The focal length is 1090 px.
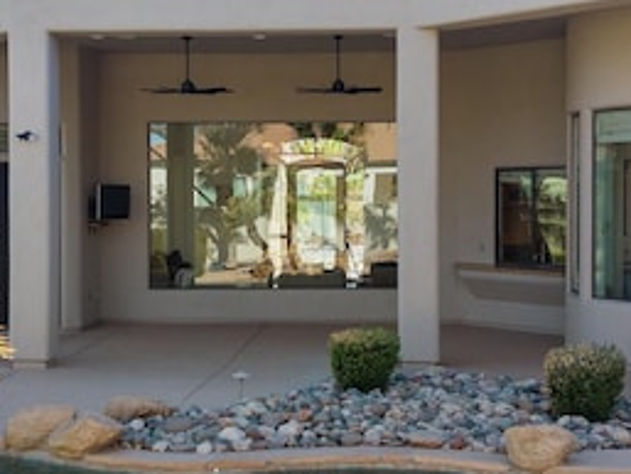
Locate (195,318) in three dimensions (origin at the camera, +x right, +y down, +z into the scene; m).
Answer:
(-1.81, 1.22, 16.53)

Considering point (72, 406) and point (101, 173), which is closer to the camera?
point (72, 406)

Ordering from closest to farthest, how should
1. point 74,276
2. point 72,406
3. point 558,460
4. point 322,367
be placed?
point 558,460, point 72,406, point 322,367, point 74,276

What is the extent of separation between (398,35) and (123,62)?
19.6ft

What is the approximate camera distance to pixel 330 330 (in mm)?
15592

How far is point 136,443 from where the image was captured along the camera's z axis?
351 inches

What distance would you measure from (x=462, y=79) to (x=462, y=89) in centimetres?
15

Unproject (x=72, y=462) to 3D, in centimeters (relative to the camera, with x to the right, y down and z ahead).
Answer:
(-190, 177, 863)

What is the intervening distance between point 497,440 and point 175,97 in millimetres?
9304

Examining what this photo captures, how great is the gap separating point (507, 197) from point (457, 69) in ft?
6.78

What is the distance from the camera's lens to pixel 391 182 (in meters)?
16.7

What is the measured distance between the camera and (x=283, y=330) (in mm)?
15579

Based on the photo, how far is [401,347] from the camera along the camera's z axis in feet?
38.4

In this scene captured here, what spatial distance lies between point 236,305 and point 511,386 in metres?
6.87

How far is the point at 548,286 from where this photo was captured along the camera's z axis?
1438cm

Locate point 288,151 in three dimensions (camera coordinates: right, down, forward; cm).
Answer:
(-41, -132, 1671)

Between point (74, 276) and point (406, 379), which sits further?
point (74, 276)

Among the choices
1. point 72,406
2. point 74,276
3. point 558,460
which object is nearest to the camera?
point 558,460

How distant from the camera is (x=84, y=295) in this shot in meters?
15.8

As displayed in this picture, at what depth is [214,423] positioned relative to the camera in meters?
9.25

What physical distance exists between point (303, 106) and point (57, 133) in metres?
4.80

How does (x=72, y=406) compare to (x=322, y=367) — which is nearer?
(x=72, y=406)

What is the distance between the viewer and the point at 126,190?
16.2 metres
